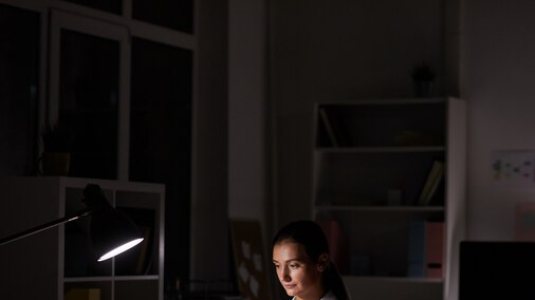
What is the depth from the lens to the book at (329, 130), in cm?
671.9
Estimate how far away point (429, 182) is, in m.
6.406
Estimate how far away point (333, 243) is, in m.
6.727
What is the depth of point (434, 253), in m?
6.359
